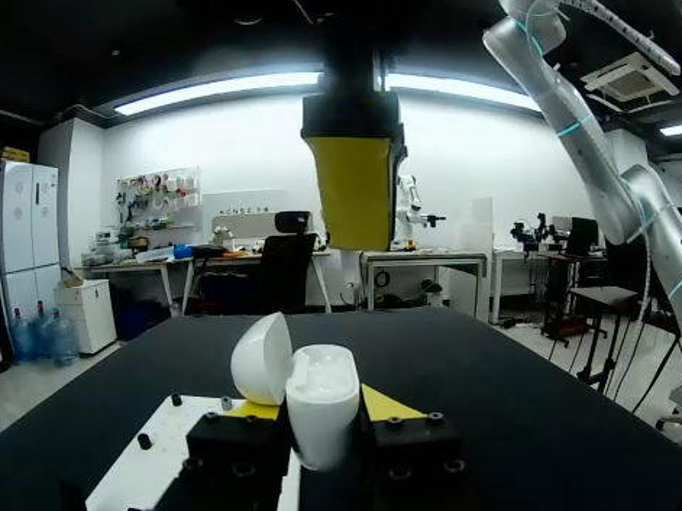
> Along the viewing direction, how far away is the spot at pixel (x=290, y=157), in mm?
3024 mm.
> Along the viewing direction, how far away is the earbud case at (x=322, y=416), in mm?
80 mm.
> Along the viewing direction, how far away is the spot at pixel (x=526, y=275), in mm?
3139 mm.
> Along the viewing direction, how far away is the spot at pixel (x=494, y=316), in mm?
2771 mm.
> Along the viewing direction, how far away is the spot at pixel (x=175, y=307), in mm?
2510 mm.
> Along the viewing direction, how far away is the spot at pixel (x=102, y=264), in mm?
2409 mm.
